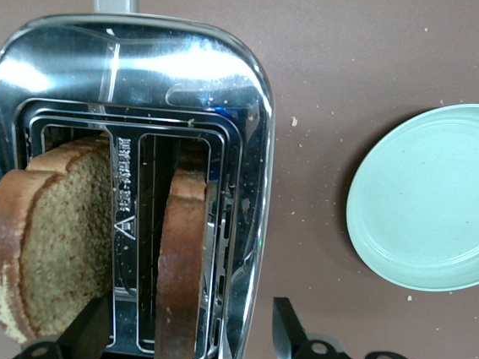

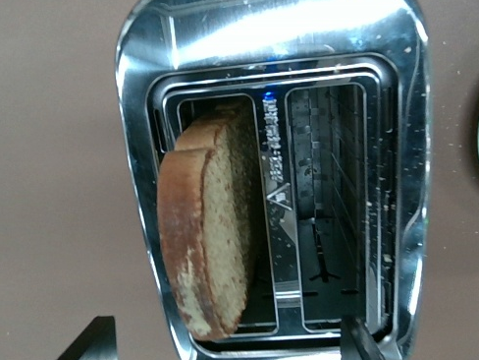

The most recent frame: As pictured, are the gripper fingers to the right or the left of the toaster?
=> left
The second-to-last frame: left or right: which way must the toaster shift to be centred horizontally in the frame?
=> right
